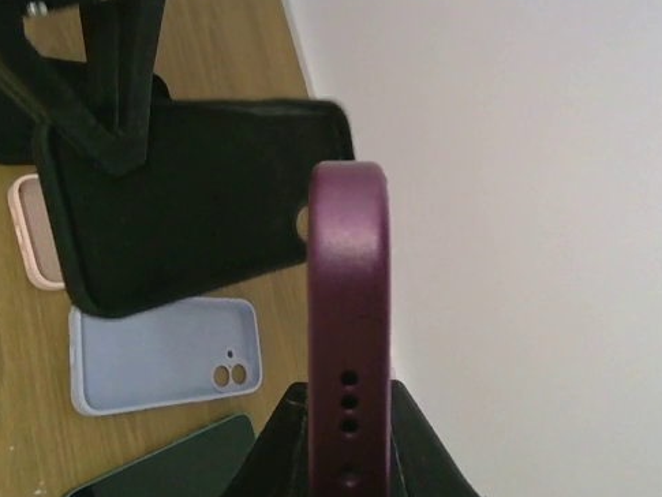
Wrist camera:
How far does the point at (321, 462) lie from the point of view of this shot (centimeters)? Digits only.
6.3
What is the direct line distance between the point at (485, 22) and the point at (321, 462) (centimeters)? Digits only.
53.1
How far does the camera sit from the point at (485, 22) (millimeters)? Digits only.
509
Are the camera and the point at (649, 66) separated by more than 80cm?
no
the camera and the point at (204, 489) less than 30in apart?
yes
